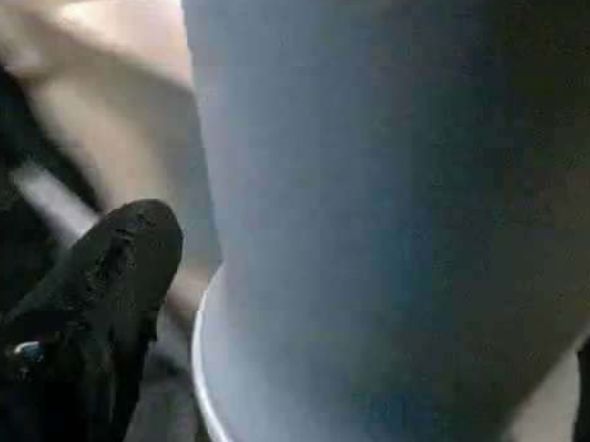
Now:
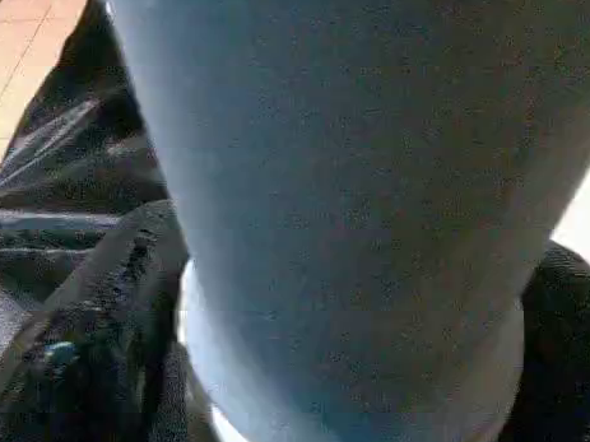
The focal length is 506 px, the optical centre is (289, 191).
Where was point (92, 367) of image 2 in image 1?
on the gripper
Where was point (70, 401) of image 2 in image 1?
on the gripper
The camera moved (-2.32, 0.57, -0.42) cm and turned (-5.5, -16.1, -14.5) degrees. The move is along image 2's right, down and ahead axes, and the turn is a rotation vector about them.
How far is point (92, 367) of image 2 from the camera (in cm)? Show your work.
In image 1: it moves with the camera, so can't triangulate
Estimated depth: about 6.4 cm
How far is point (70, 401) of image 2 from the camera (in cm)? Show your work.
In image 1: it moves with the camera, so can't triangulate
Estimated depth: about 6.1 cm
